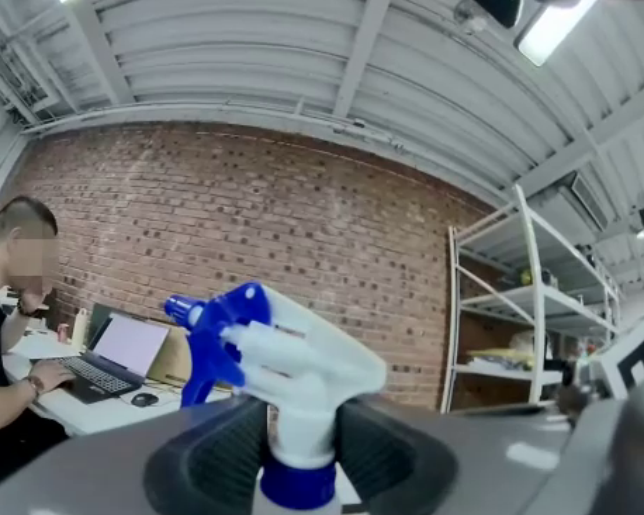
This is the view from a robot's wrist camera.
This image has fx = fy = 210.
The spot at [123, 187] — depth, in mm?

~1074 millimetres

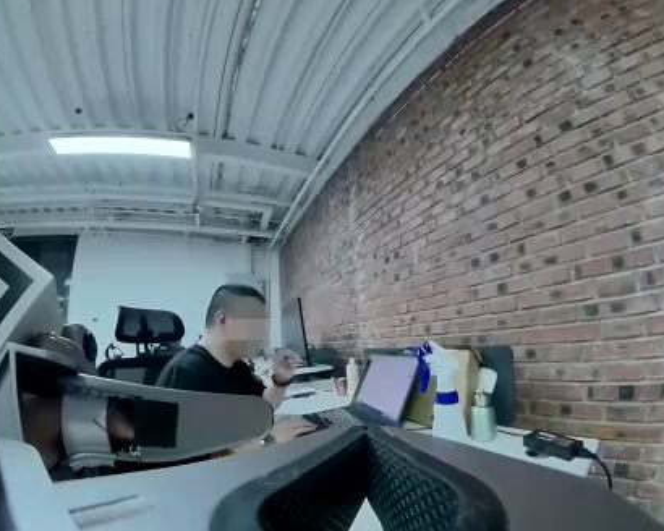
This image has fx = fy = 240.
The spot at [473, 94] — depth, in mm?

~863 millimetres

